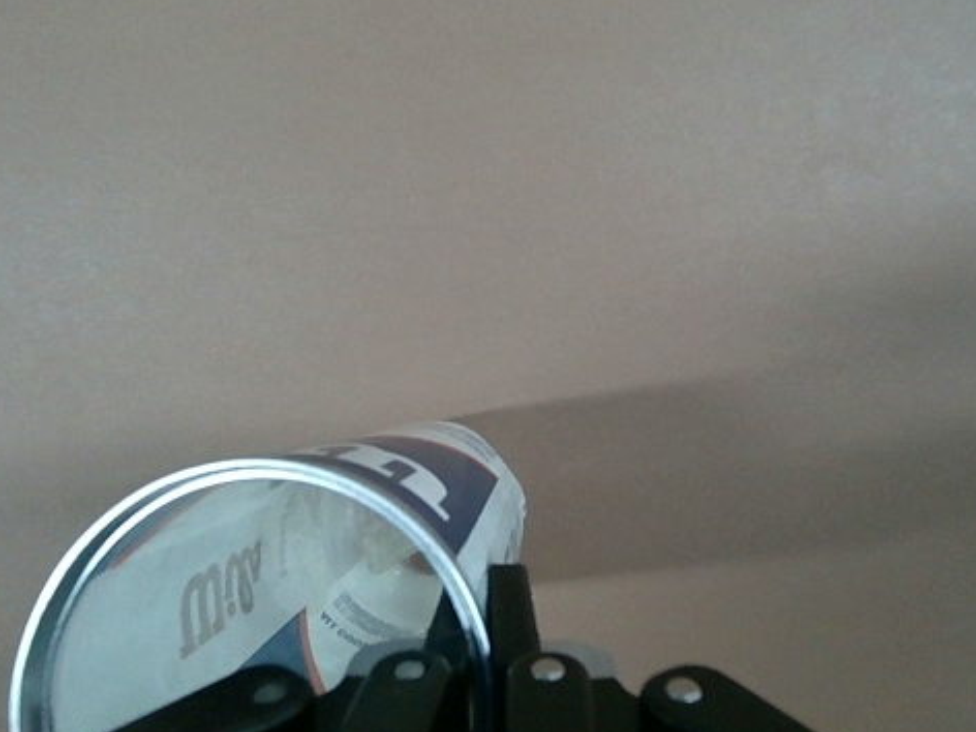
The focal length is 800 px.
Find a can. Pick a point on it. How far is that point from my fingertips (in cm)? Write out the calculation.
Where the fingertips would meet: pixel (491, 642), depth ≈ 16.4 cm
Can: pixel (302, 559), depth ≈ 21.3 cm
Ahead = object depth - fingertip depth = 21.3 - 16.4 = 4.9 cm
Right of the fingertips ≈ -5.4 cm
Down from the fingertips ≈ -0.4 cm
Total distance = sqrt(ahead^2 + right^2 + down^2) = sqrt(4.9^2 + (-5.4)^2 + (-0.4)^2) = 7.3 cm
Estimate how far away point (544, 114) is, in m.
0.323
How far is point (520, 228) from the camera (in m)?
0.326
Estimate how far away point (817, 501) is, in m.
0.334
